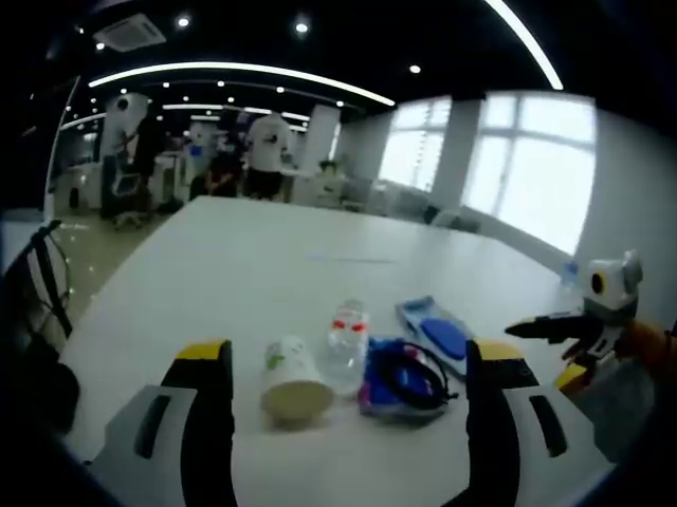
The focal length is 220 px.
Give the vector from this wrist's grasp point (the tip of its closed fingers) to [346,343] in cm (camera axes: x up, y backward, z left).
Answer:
(-6.5, -13.0, -0.1)

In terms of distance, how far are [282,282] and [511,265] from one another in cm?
123.8

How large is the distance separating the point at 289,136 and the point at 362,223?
1.96m

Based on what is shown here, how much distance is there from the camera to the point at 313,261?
0.55 meters

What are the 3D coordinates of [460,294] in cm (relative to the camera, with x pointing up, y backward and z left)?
(-12.8, -55.8, -31.3)

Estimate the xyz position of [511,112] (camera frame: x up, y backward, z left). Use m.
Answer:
(1.713, -1.870, -2.068)

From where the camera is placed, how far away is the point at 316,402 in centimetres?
17.7

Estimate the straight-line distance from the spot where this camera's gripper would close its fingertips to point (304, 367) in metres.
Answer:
0.10

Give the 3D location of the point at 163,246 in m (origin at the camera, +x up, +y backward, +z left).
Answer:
(0.003, -0.409, 0.446)

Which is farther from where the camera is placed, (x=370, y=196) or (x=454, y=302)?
(x=370, y=196)

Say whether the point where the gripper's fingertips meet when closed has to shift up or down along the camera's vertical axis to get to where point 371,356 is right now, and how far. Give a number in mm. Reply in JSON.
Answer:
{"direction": "down", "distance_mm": 89}

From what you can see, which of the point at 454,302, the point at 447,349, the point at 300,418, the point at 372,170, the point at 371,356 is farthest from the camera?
the point at 372,170

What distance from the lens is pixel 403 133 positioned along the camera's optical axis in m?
3.96

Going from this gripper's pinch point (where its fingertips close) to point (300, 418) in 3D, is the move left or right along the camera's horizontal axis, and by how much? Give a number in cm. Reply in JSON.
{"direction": "left", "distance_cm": 4.6}

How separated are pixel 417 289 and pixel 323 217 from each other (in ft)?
1.96

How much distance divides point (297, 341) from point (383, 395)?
0.12m

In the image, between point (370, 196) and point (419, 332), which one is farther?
point (370, 196)

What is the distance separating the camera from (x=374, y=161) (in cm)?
483.2

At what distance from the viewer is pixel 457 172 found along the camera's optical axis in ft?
9.14

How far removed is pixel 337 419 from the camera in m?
0.19

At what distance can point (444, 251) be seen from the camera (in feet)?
3.05

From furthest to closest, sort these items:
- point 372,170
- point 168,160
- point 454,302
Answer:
point 372,170 → point 168,160 → point 454,302

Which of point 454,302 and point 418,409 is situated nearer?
point 418,409

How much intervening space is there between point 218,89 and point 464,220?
5795 mm

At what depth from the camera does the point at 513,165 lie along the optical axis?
1992mm

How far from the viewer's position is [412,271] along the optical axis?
24.94 inches

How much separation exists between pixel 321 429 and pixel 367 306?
263 mm
